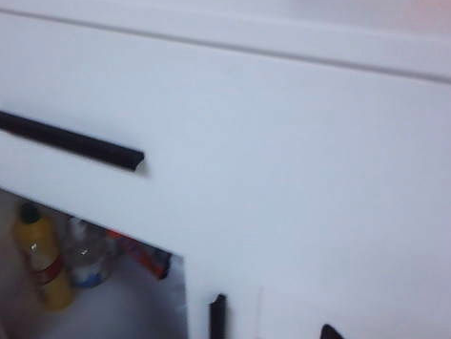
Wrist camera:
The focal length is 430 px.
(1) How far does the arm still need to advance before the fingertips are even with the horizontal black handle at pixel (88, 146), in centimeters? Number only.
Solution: 22.1
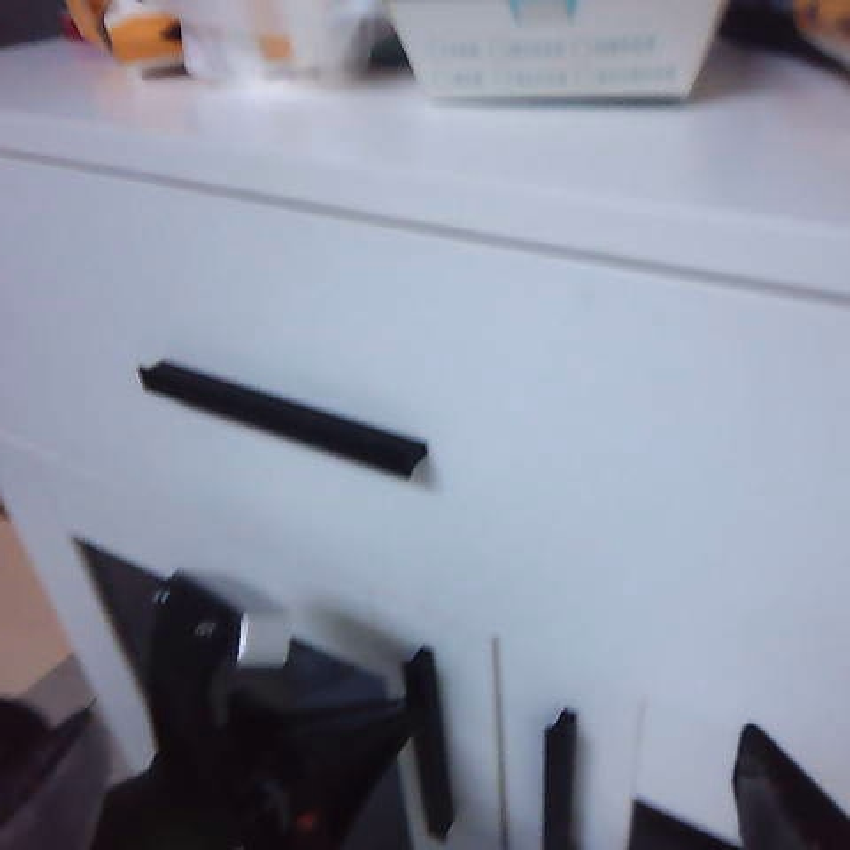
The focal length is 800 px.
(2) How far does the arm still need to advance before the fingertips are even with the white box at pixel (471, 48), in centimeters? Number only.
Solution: 27.4
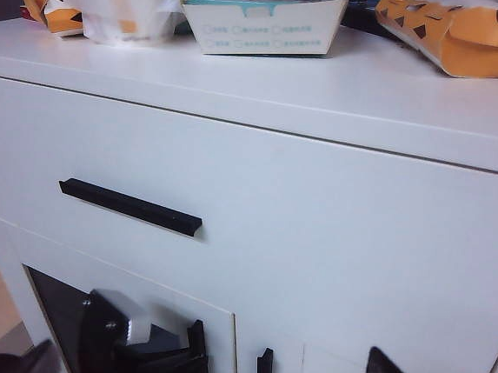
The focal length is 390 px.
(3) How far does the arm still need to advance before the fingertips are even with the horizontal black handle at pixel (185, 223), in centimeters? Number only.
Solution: 19.7
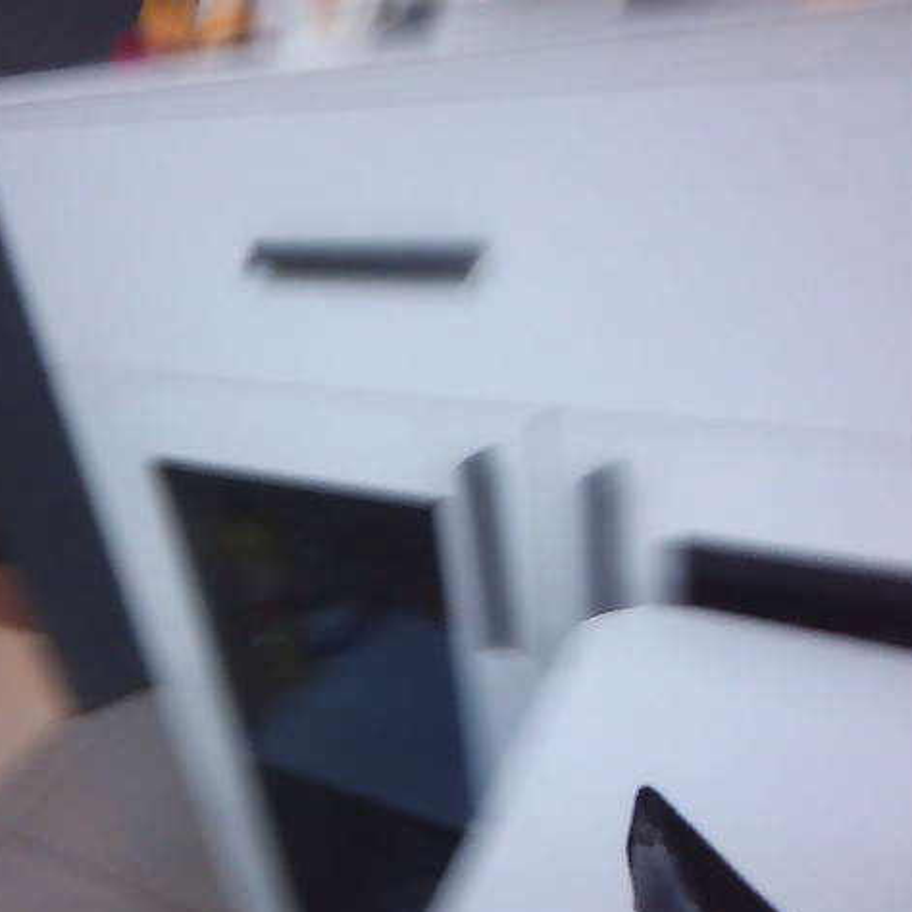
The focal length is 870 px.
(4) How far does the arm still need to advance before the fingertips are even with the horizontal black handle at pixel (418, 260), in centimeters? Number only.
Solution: 40.8
